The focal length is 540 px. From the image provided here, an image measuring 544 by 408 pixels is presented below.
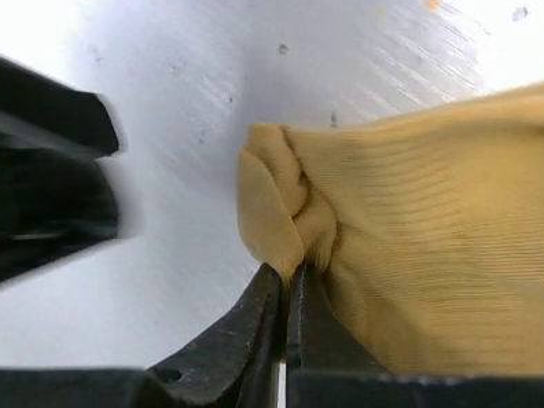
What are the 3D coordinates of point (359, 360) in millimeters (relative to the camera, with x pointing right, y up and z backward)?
(13, -24, -81)

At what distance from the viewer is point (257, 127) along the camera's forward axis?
0.147 m

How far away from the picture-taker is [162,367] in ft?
0.264

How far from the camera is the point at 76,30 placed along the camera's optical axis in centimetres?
20.1

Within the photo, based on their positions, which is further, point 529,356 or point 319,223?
point 319,223

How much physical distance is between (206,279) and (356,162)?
0.242 feet

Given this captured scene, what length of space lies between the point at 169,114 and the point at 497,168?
4.23 inches

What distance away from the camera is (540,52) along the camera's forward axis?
11.5cm

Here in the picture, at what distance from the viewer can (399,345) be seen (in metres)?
0.132

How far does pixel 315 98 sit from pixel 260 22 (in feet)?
0.093

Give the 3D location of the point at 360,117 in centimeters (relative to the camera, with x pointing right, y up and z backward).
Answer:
(2.3, 2.3, -14.2)

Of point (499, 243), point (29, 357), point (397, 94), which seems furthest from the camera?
point (29, 357)

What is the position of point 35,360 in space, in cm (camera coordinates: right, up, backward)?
(-10.4, -6.9, -24.2)

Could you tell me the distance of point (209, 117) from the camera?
0.559 ft

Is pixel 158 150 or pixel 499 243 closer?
pixel 499 243

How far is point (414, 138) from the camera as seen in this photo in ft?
0.393

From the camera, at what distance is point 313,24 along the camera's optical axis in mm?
146

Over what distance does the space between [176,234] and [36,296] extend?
90 millimetres

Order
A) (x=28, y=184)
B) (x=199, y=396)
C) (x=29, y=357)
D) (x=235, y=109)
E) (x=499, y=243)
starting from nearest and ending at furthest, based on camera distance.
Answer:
(x=199, y=396) < (x=28, y=184) < (x=499, y=243) < (x=235, y=109) < (x=29, y=357)

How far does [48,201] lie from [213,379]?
35mm

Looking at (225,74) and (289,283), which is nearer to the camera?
(289,283)

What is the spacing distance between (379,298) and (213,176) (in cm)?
6.7

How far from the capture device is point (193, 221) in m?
0.180
